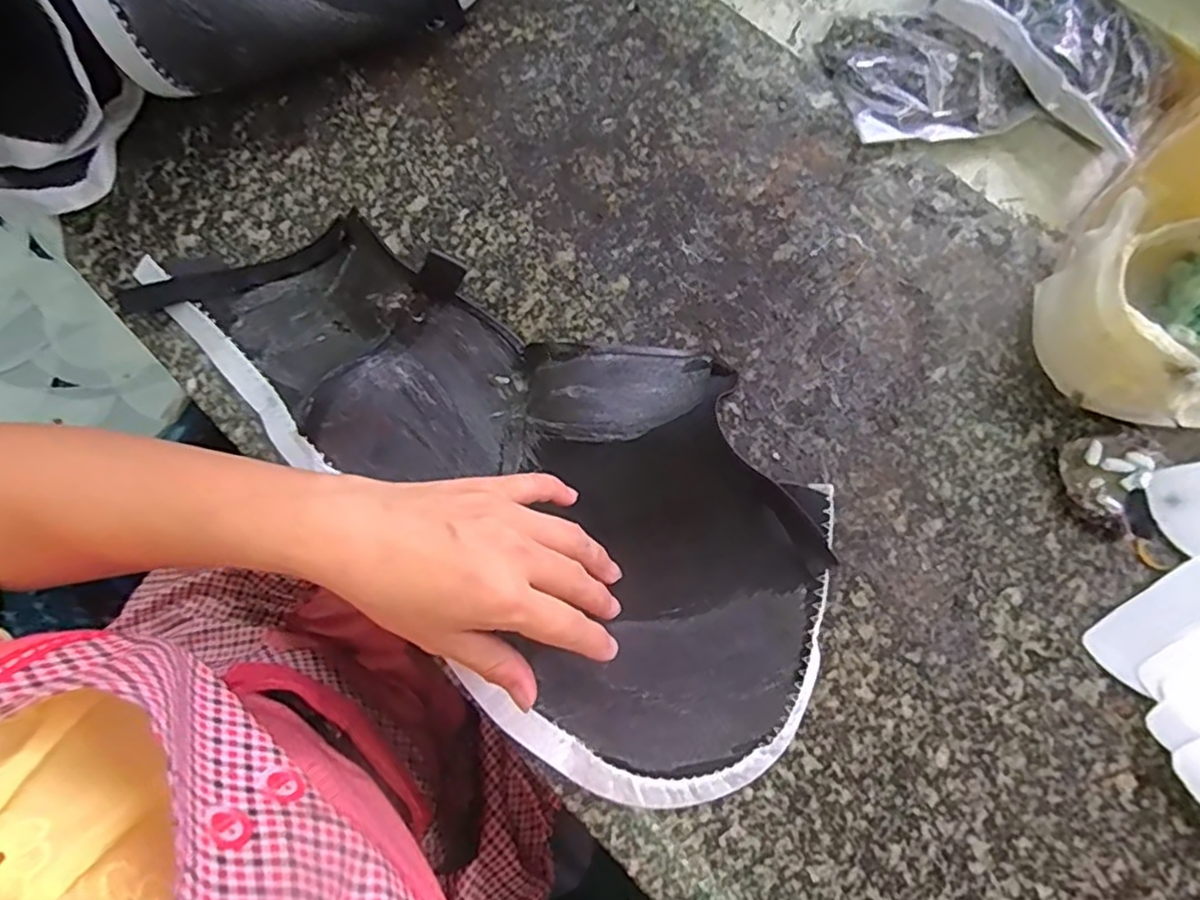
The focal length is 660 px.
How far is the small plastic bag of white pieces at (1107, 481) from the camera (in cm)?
32.3
